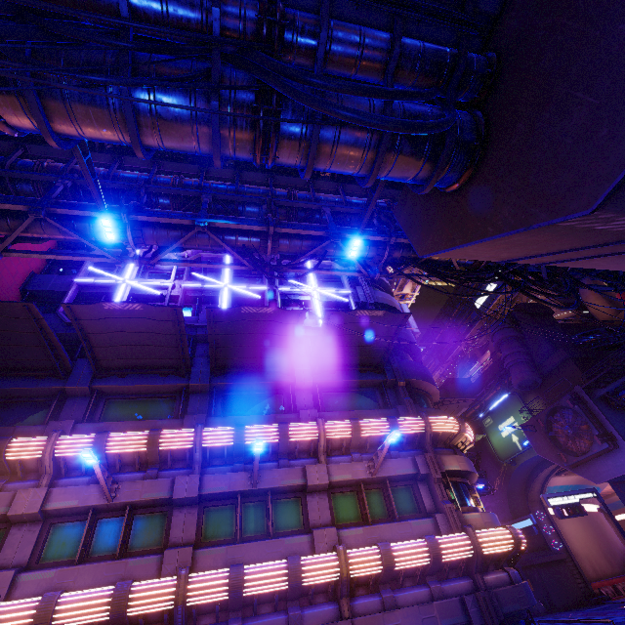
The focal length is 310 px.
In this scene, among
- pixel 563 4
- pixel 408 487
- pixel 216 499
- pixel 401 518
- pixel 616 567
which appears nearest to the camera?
pixel 563 4

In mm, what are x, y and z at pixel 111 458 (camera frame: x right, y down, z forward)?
(-7681, 5588, 11961)

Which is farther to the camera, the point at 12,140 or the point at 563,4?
the point at 12,140

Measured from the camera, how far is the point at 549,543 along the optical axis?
34.9 metres

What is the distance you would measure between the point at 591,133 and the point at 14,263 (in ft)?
74.5

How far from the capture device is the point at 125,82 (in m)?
4.49

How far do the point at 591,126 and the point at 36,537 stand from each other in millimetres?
17897

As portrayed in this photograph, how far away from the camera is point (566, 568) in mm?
33344

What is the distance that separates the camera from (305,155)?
22.5ft

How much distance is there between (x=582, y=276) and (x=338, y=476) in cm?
1589

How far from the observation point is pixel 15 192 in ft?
40.1

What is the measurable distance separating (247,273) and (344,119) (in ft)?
56.9

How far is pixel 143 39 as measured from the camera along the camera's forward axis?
618 cm

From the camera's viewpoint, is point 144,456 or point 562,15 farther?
point 144,456

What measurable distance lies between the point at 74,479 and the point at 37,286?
11188mm

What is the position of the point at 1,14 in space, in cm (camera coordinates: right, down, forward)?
(-493, -473, 495)

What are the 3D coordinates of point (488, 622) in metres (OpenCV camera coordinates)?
(5.83, 10.26, 10.34)

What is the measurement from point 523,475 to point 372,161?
146ft

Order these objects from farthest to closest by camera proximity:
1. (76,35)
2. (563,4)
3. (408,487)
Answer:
(408,487)
(563,4)
(76,35)

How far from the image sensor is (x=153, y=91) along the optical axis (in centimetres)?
571

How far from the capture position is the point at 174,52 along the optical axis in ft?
17.3

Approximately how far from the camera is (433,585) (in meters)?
11.2
